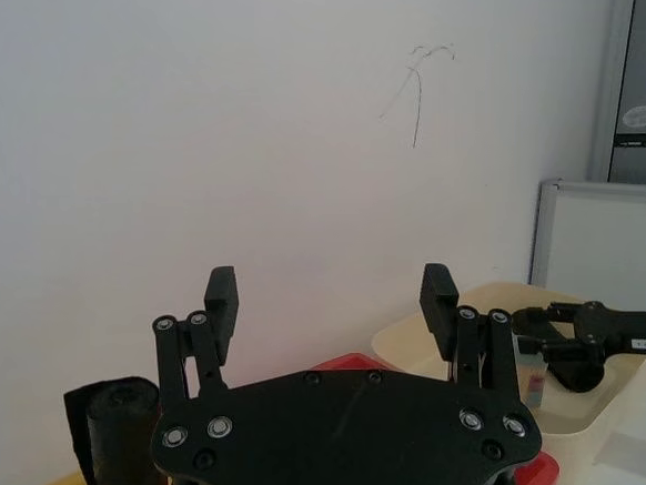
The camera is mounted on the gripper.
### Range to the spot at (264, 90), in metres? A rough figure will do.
0.45 metres

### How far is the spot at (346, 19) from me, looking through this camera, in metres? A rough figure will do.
0.51 metres

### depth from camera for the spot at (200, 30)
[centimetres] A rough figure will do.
39 centimetres

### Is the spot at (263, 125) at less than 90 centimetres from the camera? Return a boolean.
True

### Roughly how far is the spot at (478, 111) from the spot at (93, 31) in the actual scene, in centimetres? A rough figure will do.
60 centimetres

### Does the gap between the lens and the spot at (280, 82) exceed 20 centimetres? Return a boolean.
True

